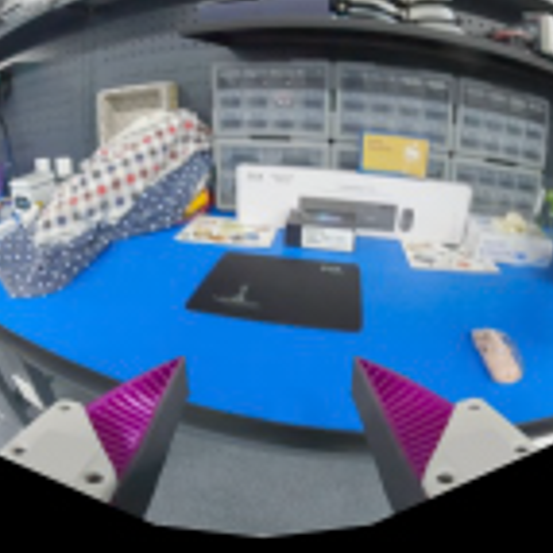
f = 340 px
Q1. How far is the blue table @ (141, 334) from where the picture was taken (inches)?
A1. 17.2 inches.

Q2. Give me the depth of the surface at (481, 334). Report lengths in inches.
A2. 16.3 inches.

Q3. Along the viewing direction, how far away is the surface at (29, 349) (inches)?
A3. 15.7 inches.

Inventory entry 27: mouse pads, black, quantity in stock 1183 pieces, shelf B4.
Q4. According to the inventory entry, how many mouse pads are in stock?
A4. The entry lists 1183 pieces in stock.

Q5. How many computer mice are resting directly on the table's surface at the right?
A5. One

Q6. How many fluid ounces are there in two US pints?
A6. There are 32 US fluid ounces in two US pints.

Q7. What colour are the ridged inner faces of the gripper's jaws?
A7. Purple-magenta

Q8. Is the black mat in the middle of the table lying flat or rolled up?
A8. Lying flat

